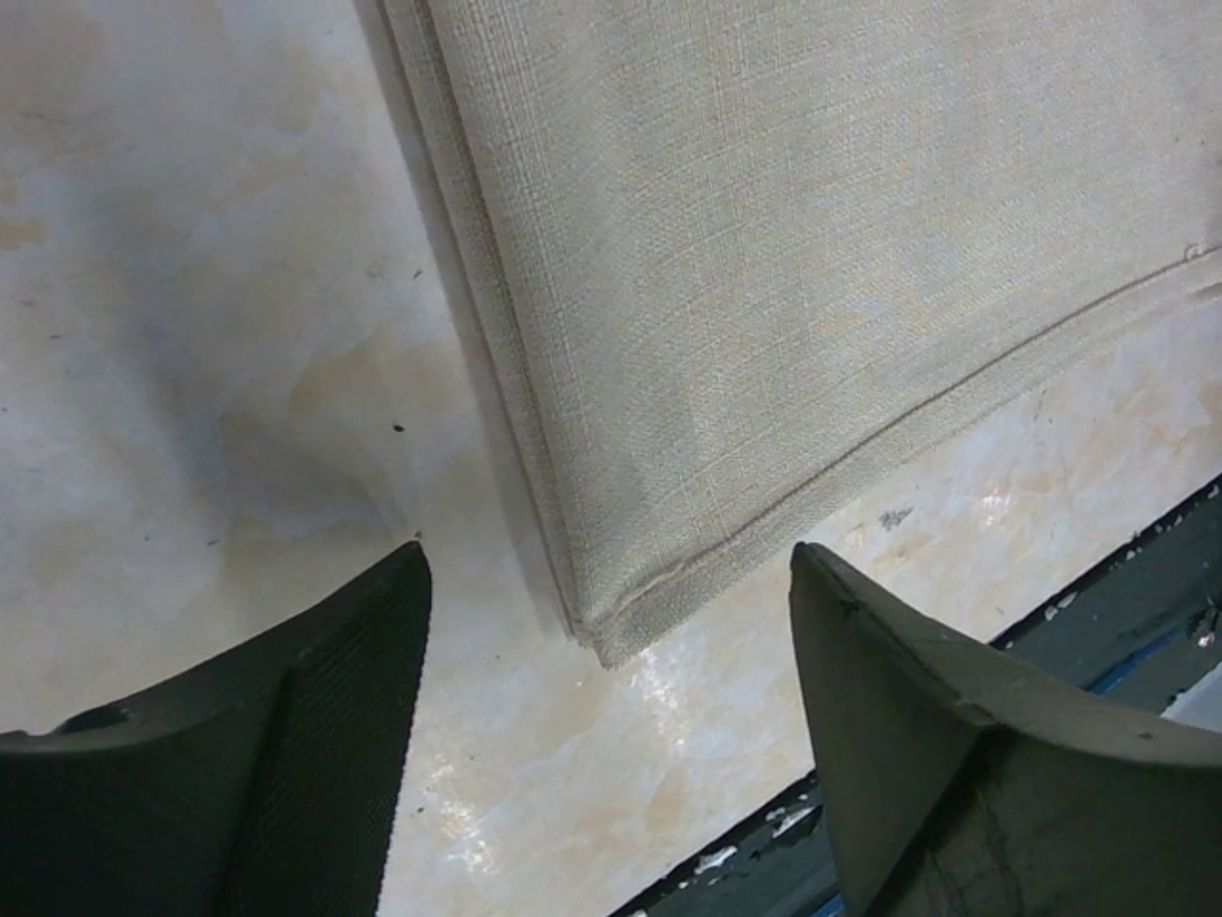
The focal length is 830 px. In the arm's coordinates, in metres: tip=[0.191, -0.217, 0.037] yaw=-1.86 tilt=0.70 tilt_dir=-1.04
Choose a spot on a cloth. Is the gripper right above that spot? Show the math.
Cloth: pixel (820, 211)
Spot straight below the gripper: (558, 520)
Error right in the picture ≈ 0.063 m
Error up in the picture ≈ 0.058 m
Picture right, in the arm's axes = (cos(yaw), sin(yaw)) = (cos(-1.86), sin(-1.86)) = (-0.285, -0.958)
Picture up, in the arm's axes = (-sin(yaw), cos(yaw)) = (0.958, -0.285)
Move = error right × picture right + error up × picture up = 0.063 × (-0.285, -0.958) + 0.058 × (0.958, -0.285) = (0.038, -0.077) m
New position = tip + move = (0.191, -0.217) + (0.038, -0.077) = (0.229, -0.294) m
Distance to move = √(0.038² + (-0.077)²) = 0.086 m
Lined up (within 0.02 m)? 0.086 ≥ 0.02, so no
